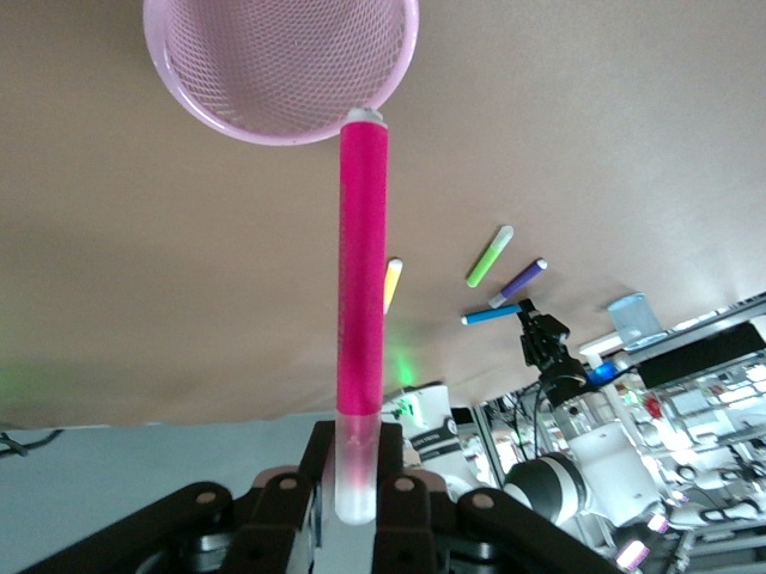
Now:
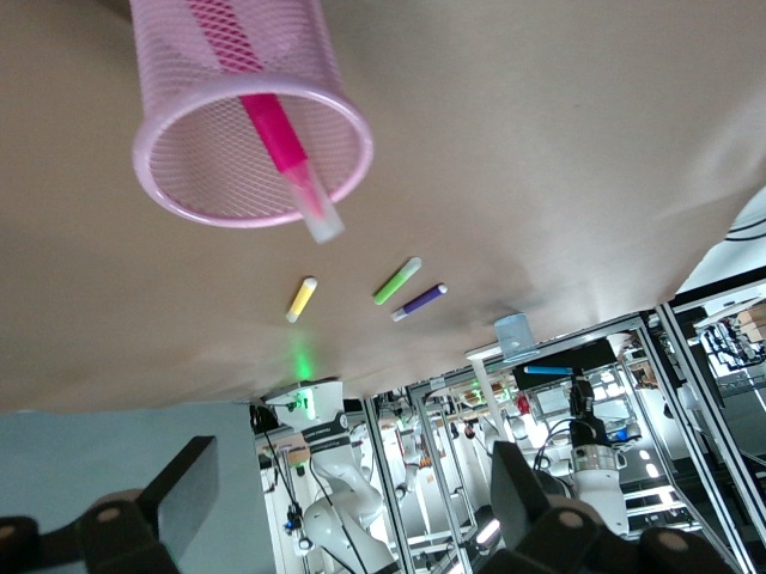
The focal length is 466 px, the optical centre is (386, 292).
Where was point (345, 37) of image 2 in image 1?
out of view
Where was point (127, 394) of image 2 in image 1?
[238, 404]
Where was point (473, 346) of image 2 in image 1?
[586, 338]
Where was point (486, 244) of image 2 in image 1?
[587, 202]
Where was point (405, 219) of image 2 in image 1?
[487, 175]
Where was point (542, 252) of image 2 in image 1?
[657, 208]
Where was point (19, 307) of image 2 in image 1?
[125, 309]
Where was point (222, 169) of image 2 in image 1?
[262, 86]
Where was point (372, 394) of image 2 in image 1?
[481, 400]
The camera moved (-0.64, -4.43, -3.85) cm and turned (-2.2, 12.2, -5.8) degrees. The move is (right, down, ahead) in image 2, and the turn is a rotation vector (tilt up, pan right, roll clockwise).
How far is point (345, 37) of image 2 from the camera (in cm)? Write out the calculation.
In image 1: out of view, so can't triangulate
Depth ≈ 24.7 cm
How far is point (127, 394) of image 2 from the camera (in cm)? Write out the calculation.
In image 1: (238, 404)
Lens distortion: small
Without the rotation = (238, 404) rotated by (2.2, -12.2, 5.8) degrees = (110, 373)
Parallax in y = 373 - 394 = -21 px
Pixels from centre = 373 - 292 = 81 px
Depth = (focal length × move down - pixels from centre × move ahead) / parallax = (466 × (-4.43) - 81 × (-3.85)) / (-21) = (-2064.38 - (-311.85)) / (-21) = -1752.53 / (-21) = 83.5 cm
